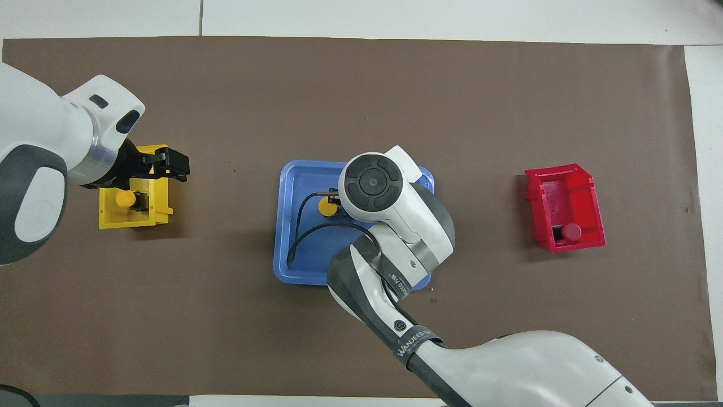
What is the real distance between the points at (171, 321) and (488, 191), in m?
0.738
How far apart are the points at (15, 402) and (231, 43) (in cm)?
173.3
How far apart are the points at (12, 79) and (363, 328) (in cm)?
69.0
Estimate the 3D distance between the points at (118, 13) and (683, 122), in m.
1.333
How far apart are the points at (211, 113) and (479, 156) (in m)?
0.616
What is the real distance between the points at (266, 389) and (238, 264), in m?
0.269
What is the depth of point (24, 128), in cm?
33.9
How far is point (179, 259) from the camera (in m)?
0.840
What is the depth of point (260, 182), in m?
0.866
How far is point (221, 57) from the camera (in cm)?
89.1
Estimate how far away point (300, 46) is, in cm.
89.0
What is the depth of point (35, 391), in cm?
80.7
